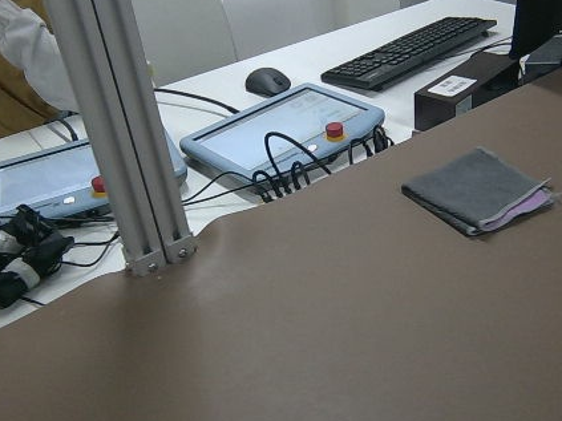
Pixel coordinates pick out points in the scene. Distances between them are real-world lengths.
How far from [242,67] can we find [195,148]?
0.43m

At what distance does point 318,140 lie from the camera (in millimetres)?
990

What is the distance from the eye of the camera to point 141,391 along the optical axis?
511mm

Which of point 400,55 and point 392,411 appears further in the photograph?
point 400,55

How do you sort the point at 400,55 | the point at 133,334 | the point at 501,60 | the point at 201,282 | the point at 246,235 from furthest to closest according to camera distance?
the point at 400,55, the point at 501,60, the point at 246,235, the point at 201,282, the point at 133,334

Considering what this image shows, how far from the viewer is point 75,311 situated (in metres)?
0.60

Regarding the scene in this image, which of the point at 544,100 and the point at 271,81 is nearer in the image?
the point at 544,100

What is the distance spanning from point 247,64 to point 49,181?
57.4cm

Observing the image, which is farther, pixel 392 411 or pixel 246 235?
pixel 246 235

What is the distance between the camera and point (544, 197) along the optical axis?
646 millimetres

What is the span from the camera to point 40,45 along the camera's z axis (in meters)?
1.19

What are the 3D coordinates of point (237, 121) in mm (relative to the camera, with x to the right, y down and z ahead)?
(-76, -156, 1086)

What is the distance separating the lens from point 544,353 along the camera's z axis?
48.4 centimetres

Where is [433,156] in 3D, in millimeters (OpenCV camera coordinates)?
(191, -68, 761)

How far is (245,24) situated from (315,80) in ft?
2.28

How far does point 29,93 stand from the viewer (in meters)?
1.35

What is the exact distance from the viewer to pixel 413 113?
1.10m

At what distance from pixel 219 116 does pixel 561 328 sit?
2.629 ft

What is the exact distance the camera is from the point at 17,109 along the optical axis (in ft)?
4.53

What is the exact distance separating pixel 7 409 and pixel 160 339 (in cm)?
12.7

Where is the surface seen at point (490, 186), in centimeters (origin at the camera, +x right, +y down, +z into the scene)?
(23.3, -2.6, 67.0)

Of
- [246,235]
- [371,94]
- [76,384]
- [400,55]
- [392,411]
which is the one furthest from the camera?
[400,55]

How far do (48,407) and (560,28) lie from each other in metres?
0.94
